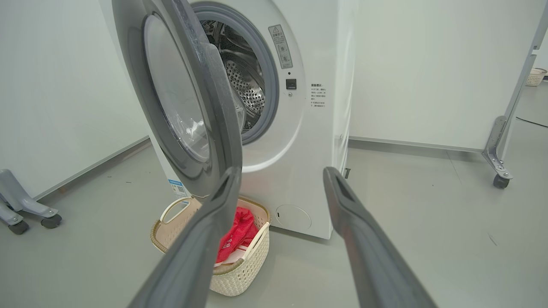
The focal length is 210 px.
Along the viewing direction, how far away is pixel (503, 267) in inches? 17.3
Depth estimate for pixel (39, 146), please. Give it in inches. 31.4
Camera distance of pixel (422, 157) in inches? 34.1
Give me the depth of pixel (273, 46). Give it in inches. 14.2
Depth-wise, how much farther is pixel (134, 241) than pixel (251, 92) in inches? 7.9
